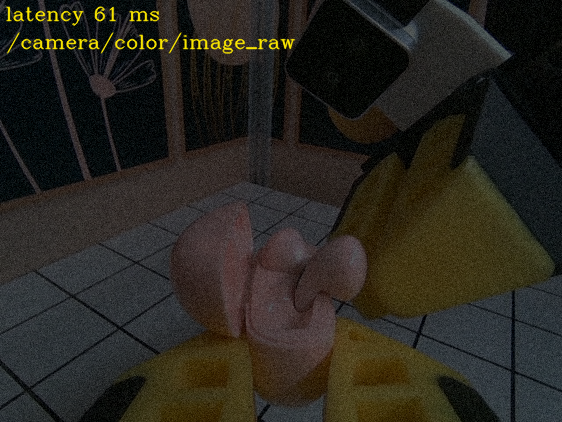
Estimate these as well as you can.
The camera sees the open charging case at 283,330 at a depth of 7.8 cm.
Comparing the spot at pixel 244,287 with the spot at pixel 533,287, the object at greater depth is the spot at pixel 533,287.
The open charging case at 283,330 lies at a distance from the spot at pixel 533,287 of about 59.5 cm.
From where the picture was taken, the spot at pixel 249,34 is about 77.0 cm away.
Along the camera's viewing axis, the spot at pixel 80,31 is 47.4 cm out.
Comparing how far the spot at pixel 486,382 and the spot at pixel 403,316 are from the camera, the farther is the spot at pixel 486,382.
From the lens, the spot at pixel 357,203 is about 12.9 cm away.
